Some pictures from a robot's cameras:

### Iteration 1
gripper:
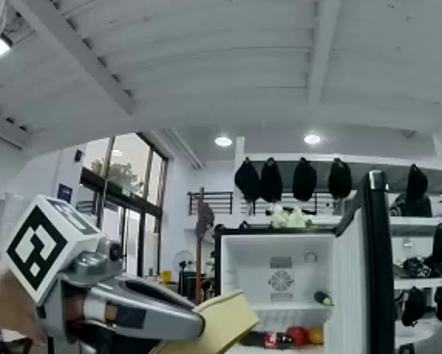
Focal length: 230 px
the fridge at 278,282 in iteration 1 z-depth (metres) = 0.83

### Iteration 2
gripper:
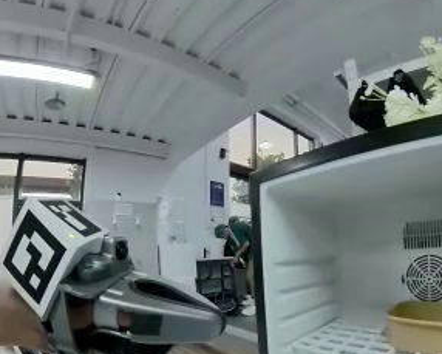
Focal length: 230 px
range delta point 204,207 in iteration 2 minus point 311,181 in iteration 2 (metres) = 3.72
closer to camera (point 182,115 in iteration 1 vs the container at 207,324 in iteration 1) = container at 207,324 in iteration 1
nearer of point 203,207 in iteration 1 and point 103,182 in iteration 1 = point 203,207 in iteration 1
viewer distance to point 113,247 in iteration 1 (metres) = 0.24
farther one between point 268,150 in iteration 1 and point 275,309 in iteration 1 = point 268,150 in iteration 1
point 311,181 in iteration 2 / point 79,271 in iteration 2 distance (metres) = 0.26
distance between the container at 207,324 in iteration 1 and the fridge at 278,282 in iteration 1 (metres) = 0.73
